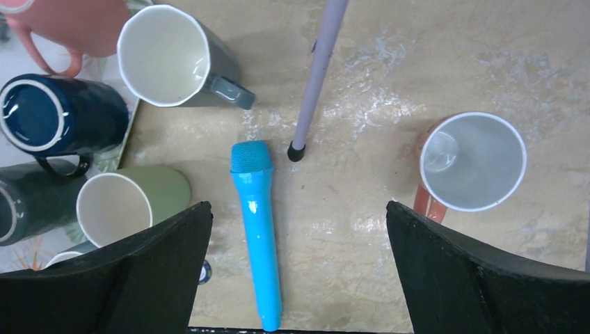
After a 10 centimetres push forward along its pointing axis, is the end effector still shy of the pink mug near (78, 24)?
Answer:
Yes
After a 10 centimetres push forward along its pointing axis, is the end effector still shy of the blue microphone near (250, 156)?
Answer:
Yes
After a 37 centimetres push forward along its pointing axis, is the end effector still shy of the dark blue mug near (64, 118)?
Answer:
No
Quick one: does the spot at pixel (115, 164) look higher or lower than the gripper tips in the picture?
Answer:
Higher
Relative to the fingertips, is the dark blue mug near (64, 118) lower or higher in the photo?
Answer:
Higher
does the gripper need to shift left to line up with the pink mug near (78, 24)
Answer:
Yes
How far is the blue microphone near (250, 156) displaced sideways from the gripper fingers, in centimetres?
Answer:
Left by 5.1 centimetres
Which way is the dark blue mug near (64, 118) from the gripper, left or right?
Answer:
Left
